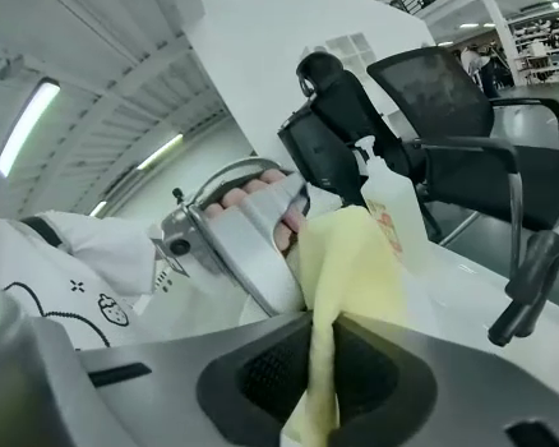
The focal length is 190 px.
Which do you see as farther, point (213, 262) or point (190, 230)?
point (213, 262)

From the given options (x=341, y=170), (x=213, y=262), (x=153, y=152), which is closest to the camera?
(x=213, y=262)

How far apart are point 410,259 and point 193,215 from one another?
400 millimetres

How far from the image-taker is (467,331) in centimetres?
19.7

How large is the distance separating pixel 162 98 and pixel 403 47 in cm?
392.0

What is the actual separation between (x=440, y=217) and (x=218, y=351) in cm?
137.1

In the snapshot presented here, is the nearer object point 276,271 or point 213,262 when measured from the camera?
point 276,271

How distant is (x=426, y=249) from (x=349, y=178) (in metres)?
0.979

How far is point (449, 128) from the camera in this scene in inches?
18.86

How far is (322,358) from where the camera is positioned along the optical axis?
3.69 inches

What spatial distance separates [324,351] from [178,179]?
4277 millimetres

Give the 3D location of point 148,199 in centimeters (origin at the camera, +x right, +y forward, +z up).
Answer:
(-266.3, 369.2, 44.5)

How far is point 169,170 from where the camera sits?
367.3 cm

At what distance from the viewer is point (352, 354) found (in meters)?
0.077

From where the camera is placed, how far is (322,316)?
97mm

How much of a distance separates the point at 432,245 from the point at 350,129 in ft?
2.438

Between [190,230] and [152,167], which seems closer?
[190,230]

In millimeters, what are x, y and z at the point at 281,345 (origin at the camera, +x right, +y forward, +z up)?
(-1, 76, -52)

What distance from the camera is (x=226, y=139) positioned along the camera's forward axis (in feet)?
12.118

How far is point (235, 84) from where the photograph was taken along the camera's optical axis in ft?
5.540

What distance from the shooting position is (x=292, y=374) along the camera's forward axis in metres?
0.084

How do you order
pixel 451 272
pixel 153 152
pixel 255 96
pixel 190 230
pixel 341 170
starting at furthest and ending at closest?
pixel 153 152 > pixel 255 96 > pixel 341 170 > pixel 451 272 > pixel 190 230

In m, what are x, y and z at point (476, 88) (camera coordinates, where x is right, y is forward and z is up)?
(0.798, 0.433, 0.586)
